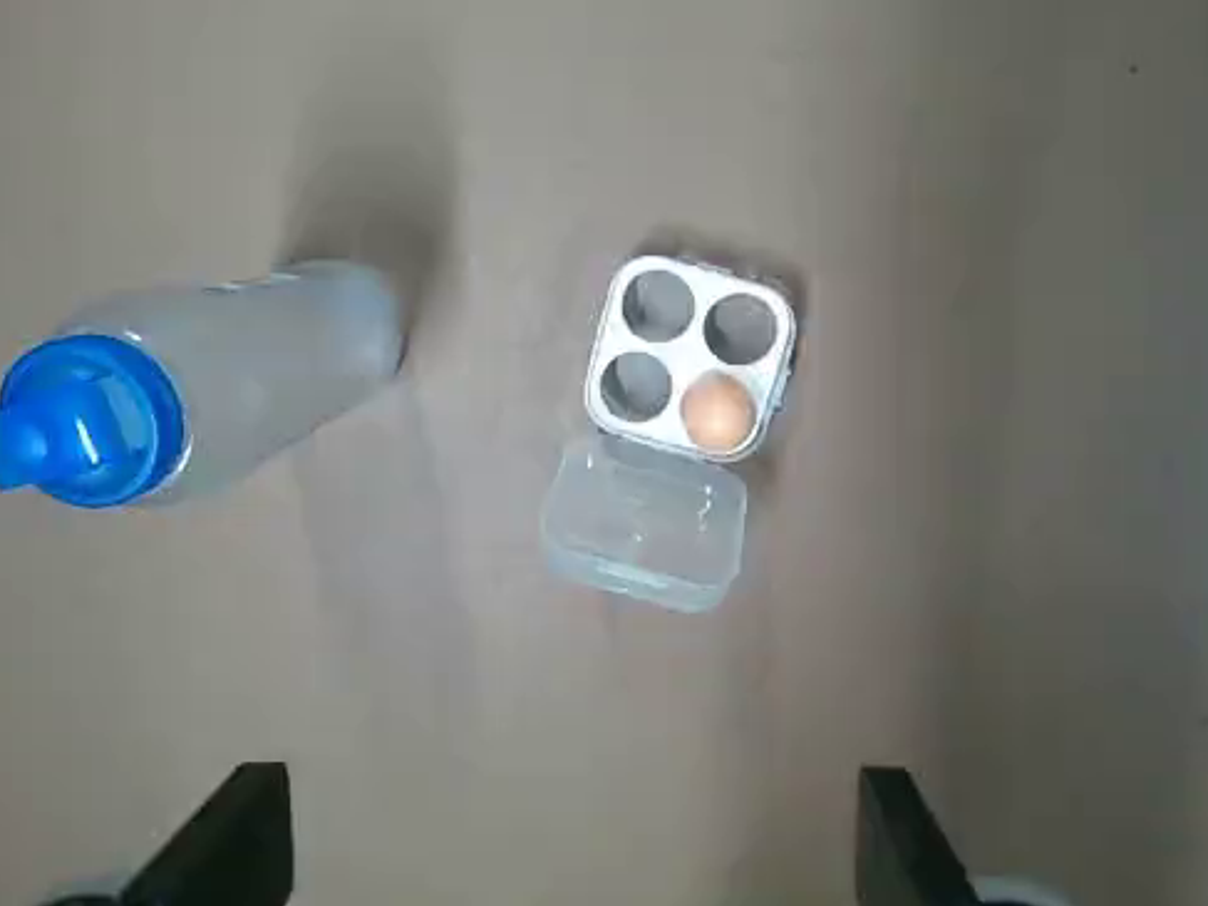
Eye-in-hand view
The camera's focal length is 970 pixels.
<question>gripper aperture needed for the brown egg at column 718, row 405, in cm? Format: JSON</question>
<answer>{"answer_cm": 4.2}</answer>
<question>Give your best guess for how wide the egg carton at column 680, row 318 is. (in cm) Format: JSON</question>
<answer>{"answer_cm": 10.6}</answer>
